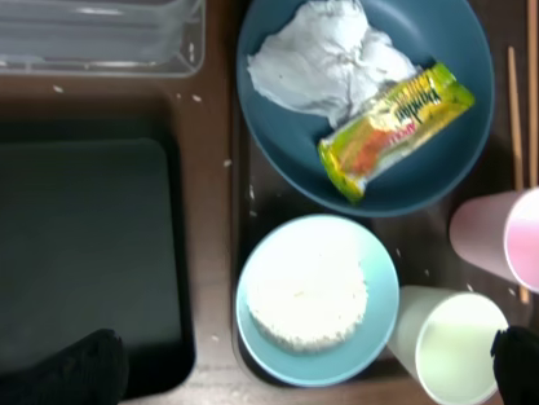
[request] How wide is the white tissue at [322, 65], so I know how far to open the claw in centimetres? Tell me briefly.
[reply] Just about 9.3 cm.
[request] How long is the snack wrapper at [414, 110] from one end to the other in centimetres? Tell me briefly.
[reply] I make the snack wrapper at [414, 110] about 13.1 cm.
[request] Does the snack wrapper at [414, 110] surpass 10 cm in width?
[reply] no
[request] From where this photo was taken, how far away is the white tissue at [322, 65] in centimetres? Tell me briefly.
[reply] I'd say 31.9 cm.
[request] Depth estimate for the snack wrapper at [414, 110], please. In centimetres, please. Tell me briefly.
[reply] It's 34.0 cm away.
